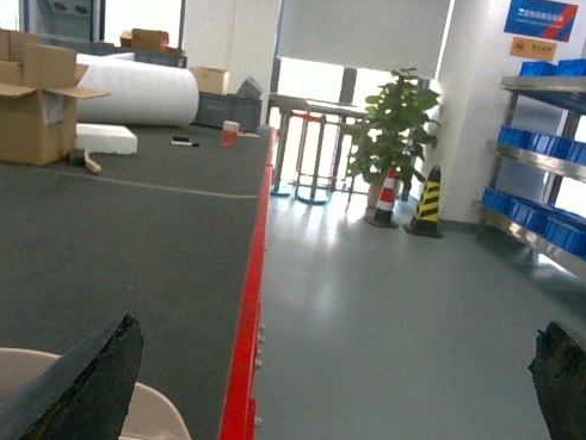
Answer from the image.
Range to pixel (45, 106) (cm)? From where the picture was taken, pixel (45, 106) is about 152.5 centimeters away.
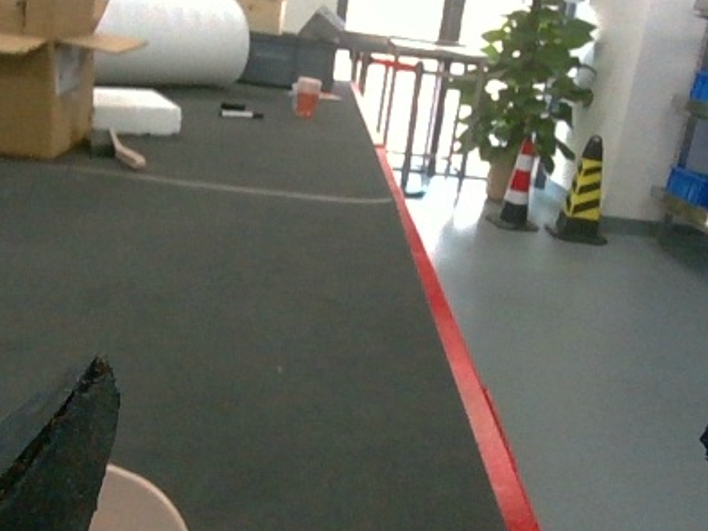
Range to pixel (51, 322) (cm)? From where the picture was taken, pixel (51, 322) is about 84.6 centimeters away.
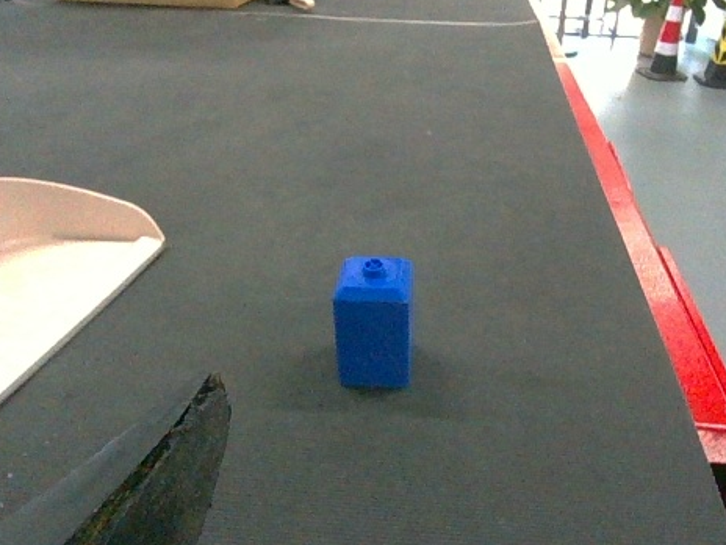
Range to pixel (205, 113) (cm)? From where the picture was taken, pixel (205, 113) is about 88.9 centimeters away.
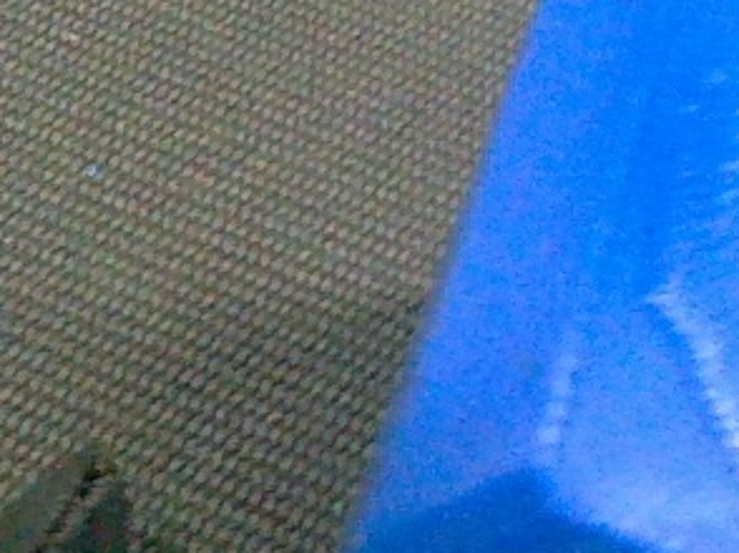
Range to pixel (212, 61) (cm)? From where the picture was taken, pixel (212, 61) is about 12.4 centimeters away.
